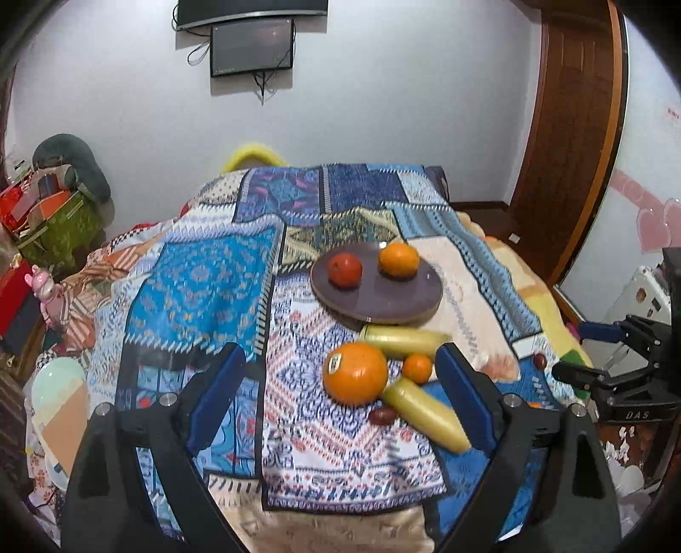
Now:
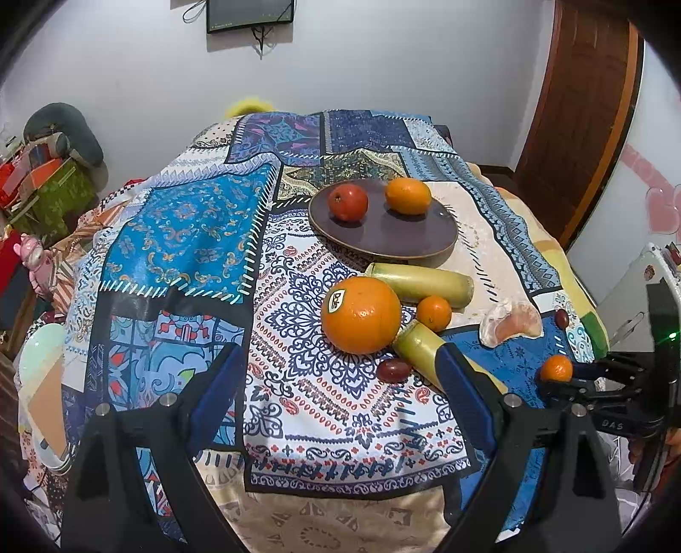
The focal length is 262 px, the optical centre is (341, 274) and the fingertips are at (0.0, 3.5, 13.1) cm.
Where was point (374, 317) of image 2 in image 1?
[365, 375]
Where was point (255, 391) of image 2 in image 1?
[271, 434]
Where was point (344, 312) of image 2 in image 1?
[341, 372]
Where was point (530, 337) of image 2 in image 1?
[507, 381]
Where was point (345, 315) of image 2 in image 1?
[342, 374]
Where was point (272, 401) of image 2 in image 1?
[284, 441]
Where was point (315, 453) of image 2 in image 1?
[319, 480]
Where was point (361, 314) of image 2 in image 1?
[354, 373]
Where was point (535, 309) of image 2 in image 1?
[512, 356]
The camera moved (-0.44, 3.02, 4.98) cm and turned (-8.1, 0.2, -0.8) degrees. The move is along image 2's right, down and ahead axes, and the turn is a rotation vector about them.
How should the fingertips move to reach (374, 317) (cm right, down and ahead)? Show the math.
Match in image 1: (365, 375)
Lens distortion: too large to triangulate
Depth by eye ≈ 19.1 cm
Right of the camera = (x − centre x) × depth / focal length = (374 − 341) × 19.1 / 262 = 2.4 cm
Down from the camera = (y − centre y) × depth / focal length = (317 − 274) × 19.1 / 262 = 3.1 cm
From the fingertips = (right, down, depth) − fingertips = (2.4, 3.1, 19.1) − (0.0, 3.5, 13.1) = (2.4, -0.4, 6.0) cm
Between the fingers? no
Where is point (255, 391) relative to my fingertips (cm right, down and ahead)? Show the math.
Match in image 1: (271, 434)
Lens distortion: too large to triangulate
Depth by eye ≈ 17.1 cm
Right of the camera ≈ -6.3 cm
Down from the camera ≈ 8.7 cm
From the fingertips = (right, down, depth) − fingertips = (-6.3, 8.7, 17.1) − (0.0, 3.5, 13.1) = (-6.3, 5.2, 4.0) cm
Between the fingers? no
